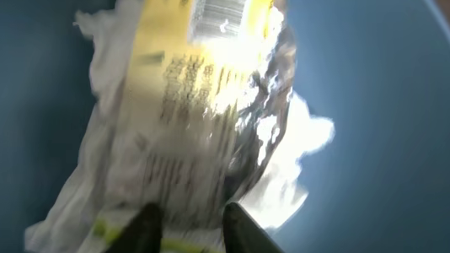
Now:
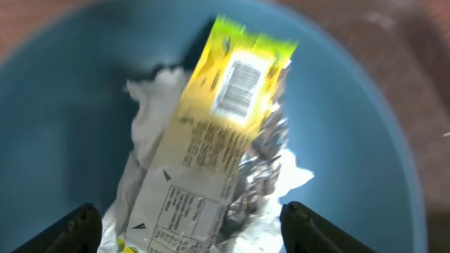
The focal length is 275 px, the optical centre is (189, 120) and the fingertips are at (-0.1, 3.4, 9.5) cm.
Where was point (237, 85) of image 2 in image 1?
out of view
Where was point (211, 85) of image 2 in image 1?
out of view
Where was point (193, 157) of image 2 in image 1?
[172, 110]
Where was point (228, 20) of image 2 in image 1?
out of view
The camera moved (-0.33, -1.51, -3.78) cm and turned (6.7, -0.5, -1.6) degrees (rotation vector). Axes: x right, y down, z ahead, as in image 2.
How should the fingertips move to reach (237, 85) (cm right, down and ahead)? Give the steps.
In image 1: out of view, so can't triangulate
Depth by eye ≈ 12.7 cm
Right of the camera = (x − centre x) × depth / focal length = (237 − 189) × 12.7 / 275 = 2.2 cm
Down from the camera = (y − centre y) × depth / focal length = (85 − 120) × 12.7 / 275 = -1.6 cm
Offset = (right, down, depth) − fingertips = (2.2, -1.6, 12.7) − (-0.1, 3.4, 9.5) = (2.3, -5.0, 3.2) cm
Between the fingers? no
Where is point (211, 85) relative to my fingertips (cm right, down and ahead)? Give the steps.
In image 1: out of view, so can't triangulate
Depth by eye ≈ 12.9 cm
Right of the camera = (x − centre x) × depth / focal length = (211 − 189) × 12.9 / 275 = 1.0 cm
Down from the camera = (y − centre y) × depth / focal length = (85 − 120) × 12.9 / 275 = -1.6 cm
Offset = (right, down, depth) − fingertips = (1.0, -1.6, 12.9) − (-0.1, 3.4, 9.5) = (1.1, -5.0, 3.4) cm
Between the fingers? no
